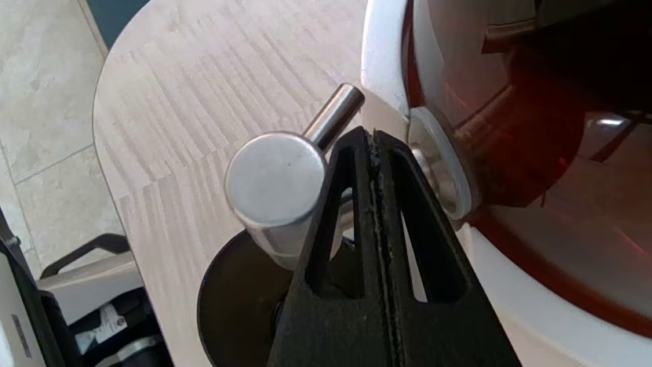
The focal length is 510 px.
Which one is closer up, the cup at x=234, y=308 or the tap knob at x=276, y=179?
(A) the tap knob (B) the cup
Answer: (A)
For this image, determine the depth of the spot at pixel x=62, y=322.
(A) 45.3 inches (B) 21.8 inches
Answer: (B)
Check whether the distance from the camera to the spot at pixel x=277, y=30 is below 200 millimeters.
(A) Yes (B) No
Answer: (B)
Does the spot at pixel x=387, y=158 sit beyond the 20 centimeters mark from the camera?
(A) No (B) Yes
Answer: (A)
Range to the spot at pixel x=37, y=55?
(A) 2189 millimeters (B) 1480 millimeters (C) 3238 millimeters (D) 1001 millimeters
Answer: (B)
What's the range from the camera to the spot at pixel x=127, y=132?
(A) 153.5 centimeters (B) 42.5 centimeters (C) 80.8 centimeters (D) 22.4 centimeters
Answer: (B)
